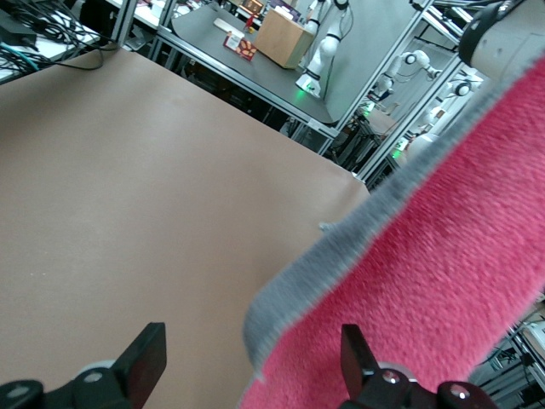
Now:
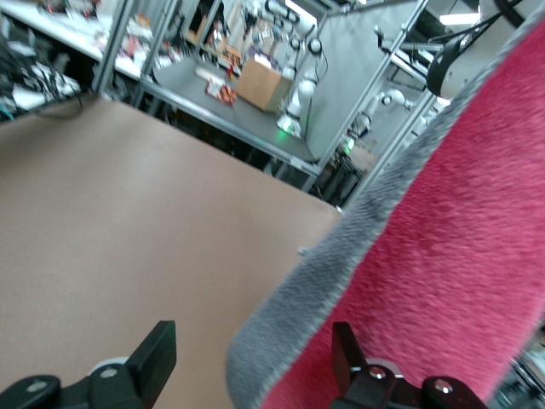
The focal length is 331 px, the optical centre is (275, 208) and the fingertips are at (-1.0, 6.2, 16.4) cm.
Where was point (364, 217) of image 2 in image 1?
[387, 196]
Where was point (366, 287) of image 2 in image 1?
[380, 264]
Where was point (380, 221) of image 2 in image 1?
[400, 199]
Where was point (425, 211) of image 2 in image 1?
[444, 198]
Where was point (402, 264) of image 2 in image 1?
[416, 244]
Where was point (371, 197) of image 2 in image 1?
[396, 180]
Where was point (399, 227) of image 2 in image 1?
[419, 212]
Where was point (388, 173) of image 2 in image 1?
[414, 159]
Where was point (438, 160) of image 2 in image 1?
[462, 153]
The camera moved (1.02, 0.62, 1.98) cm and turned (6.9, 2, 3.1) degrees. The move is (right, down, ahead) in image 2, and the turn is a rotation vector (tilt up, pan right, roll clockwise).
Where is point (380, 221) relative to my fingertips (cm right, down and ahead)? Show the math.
Same point in image 1: (400, 199)
Lens distortion: small
Without the rotation = (400, 199) rotated by (-6.9, -2, -3.1) degrees = (388, 232)
Disparity in y = 232 − 221 = 11 px
Pixels from centre = 232 − 208 = 24 px
Depth = (focal length × move down − pixels from centre × move ahead) ÷ disparity = (331 × 0.62 − 24 × 1.98) ÷ 11 = (205.22 − 47.52) ÷ 11 = 157.7 ÷ 11 = 14.3 cm
Right of the camera = (x − centre x) × depth ÷ focal length = (380 − 275) × 14.3 ÷ 331 = 4.5 cm
Down from the camera = (y − centre y) × depth ÷ focal length = (221 − 208) × 14.3 ÷ 331 = 0.6 cm
From the fingertips = (right, down, depth) − fingertips = (4.5, 0.6, 14.3) − (-1.0, 6.2, 16.4) = (5.5, -5.6, -2.1) cm
Between the fingers? no
